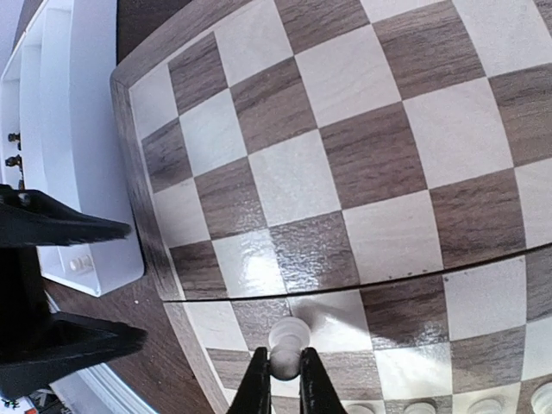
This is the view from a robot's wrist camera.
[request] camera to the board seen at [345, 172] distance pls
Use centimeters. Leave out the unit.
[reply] 9.8
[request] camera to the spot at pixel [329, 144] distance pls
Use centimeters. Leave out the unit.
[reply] 9.9
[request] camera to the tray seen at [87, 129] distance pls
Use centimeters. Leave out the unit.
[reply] 15.6
